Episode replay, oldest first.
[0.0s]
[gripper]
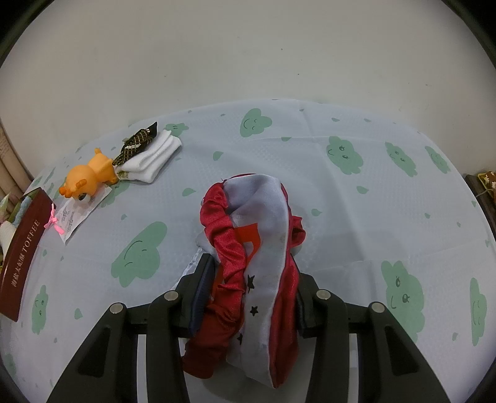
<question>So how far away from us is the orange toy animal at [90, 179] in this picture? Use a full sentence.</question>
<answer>The orange toy animal at [90, 179] has a depth from the camera of 16.3 centimetres.</answer>
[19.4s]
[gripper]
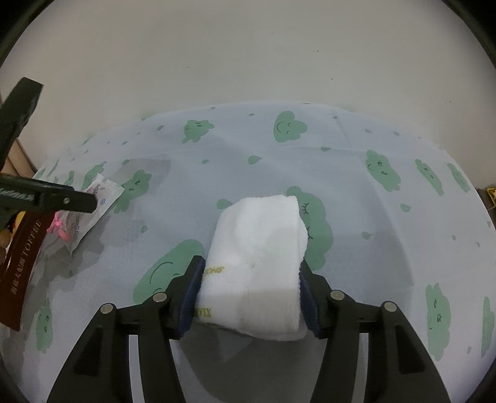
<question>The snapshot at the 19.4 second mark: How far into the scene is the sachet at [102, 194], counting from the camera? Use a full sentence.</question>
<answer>The range from the camera to the sachet at [102, 194] is 18.9 centimetres.</answer>
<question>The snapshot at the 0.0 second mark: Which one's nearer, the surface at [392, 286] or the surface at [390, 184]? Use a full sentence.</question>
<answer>When the surface at [392, 286] and the surface at [390, 184] are compared by distance to the camera, the closer is the surface at [392, 286].</answer>
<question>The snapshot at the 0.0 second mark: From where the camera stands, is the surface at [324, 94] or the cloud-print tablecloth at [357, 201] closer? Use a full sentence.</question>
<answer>Of the surface at [324, 94] and the cloud-print tablecloth at [357, 201], nearest the camera position is the cloud-print tablecloth at [357, 201].</answer>
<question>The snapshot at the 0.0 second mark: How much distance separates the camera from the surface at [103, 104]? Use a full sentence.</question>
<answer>The camera is separated from the surface at [103, 104] by 28.5 centimetres.</answer>
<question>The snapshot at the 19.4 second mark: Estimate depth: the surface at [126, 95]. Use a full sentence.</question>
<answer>The range from the camera to the surface at [126, 95] is 27.1 centimetres.</answer>
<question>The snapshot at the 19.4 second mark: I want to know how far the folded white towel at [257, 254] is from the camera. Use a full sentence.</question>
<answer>From the lens, the folded white towel at [257, 254] is about 9.6 centimetres away.</answer>
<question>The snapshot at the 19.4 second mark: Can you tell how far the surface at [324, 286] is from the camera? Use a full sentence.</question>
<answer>The surface at [324, 286] is at a depth of 8.2 centimetres.</answer>
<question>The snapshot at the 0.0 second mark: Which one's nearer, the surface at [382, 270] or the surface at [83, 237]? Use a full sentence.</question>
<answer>For the surface at [382, 270] versus the surface at [83, 237], closer to the camera is the surface at [382, 270].</answer>
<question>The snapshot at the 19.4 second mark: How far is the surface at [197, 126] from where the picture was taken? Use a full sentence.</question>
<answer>The range from the camera to the surface at [197, 126] is 25.5 centimetres.</answer>
